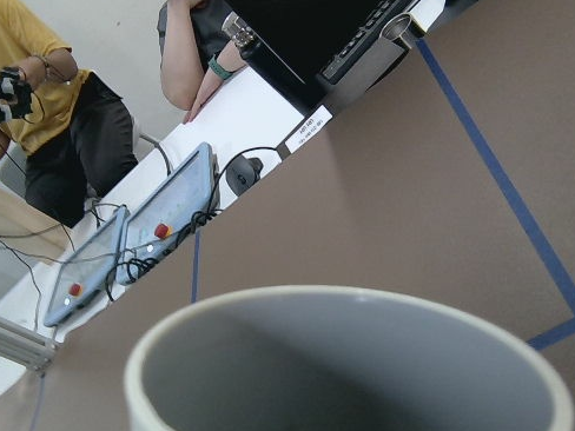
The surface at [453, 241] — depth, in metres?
0.455 m
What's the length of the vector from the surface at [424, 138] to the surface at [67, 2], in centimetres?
230.6 cm
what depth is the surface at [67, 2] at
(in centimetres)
239.0 cm
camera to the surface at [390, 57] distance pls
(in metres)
0.748 m
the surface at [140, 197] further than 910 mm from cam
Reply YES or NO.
YES
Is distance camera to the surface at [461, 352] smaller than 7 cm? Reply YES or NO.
NO
